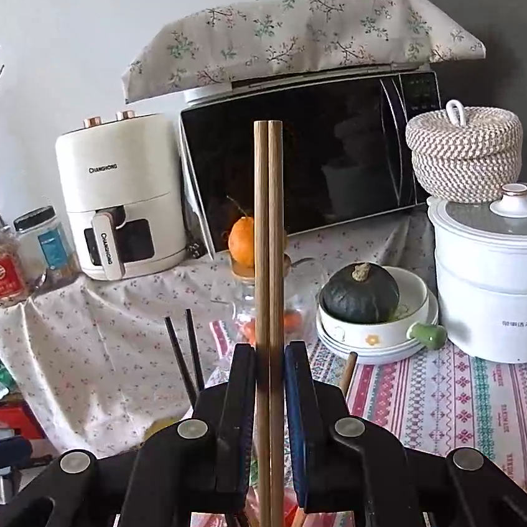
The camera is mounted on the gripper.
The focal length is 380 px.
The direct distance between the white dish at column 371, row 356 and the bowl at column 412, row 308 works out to 9 centimeters.
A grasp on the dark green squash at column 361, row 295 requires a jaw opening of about 10 centimeters.
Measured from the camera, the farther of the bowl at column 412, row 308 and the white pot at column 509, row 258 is the bowl.
